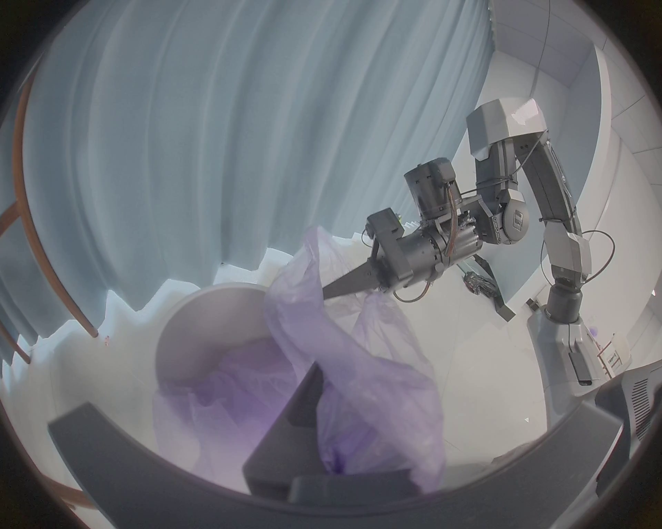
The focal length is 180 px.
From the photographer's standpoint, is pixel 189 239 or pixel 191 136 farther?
pixel 189 239

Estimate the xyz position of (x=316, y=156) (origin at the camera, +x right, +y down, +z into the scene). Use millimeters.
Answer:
(-45, -335, 501)

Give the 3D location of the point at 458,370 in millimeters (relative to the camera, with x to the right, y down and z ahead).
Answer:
(499, 416, 548)

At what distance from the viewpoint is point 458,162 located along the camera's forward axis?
1.655 metres

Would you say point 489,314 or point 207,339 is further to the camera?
point 489,314

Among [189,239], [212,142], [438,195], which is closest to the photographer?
[438,195]

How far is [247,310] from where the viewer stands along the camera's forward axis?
0.969ft

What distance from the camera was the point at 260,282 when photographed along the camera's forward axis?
0.612 metres

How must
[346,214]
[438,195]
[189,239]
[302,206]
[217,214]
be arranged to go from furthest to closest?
[346,214], [302,206], [217,214], [189,239], [438,195]

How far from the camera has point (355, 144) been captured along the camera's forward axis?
23.65 inches

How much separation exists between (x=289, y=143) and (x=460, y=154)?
7.231 feet

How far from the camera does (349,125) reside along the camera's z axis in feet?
1.816

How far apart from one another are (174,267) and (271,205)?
0.336 metres

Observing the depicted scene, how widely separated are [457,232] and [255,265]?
558mm

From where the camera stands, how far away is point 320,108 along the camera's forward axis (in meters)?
0.414

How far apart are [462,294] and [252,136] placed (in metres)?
1.368

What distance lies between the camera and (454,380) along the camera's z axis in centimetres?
50.9

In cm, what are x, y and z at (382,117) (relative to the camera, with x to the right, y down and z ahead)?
(19.7, -56.4, 54.9)

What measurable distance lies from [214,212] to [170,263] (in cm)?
20.0

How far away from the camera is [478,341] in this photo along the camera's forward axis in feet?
2.370

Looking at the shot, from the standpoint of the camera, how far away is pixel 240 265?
1.829ft

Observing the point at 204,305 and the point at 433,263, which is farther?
the point at 204,305

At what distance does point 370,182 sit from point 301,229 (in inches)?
17.87
